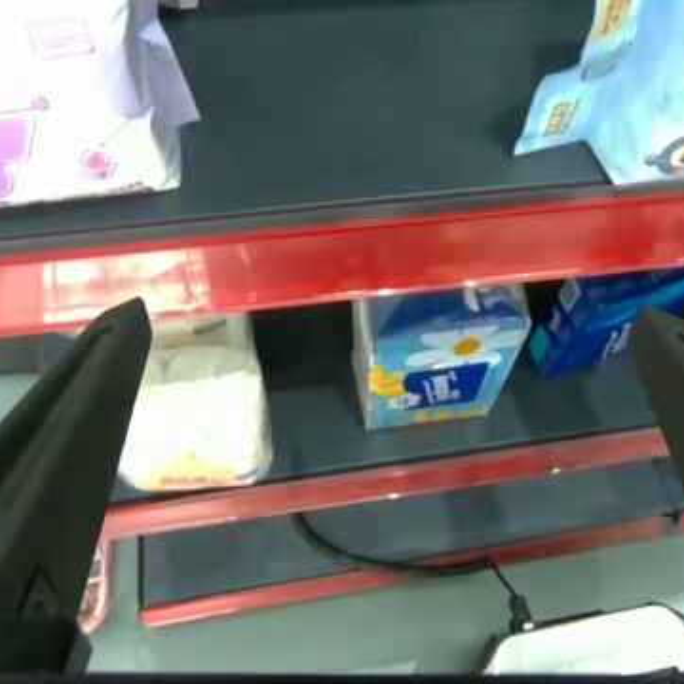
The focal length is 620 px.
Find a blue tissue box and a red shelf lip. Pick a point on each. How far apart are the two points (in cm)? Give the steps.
Blue tissue box: at (437, 339), depth ≈ 53.0 cm
Red shelf lip: at (637, 228), depth ≈ 30.7 cm
Offset in the image plane ≈ 8.2 cm
Depth offset = 53.0 - 30.7 = 22.3 cm
Straight-line distance = √(offset in the image plane² + depth offset²) = √(8.2² + 22.3²) = 23.8 cm
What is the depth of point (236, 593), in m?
1.010
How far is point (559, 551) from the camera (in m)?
1.108
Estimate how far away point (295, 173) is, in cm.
30.3
